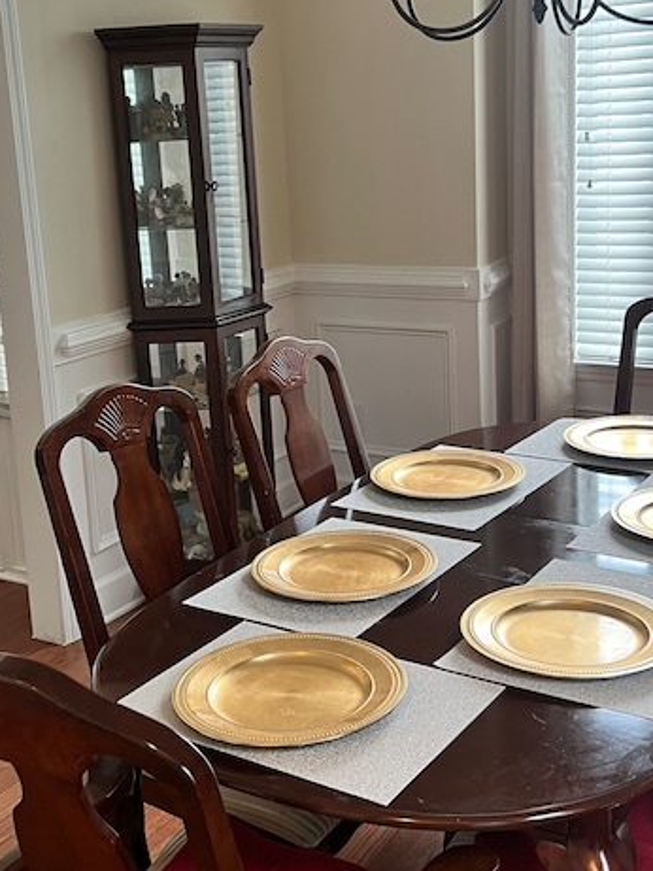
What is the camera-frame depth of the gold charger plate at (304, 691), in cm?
163.7
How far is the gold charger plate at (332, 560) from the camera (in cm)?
203.5
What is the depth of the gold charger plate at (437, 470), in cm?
246.7
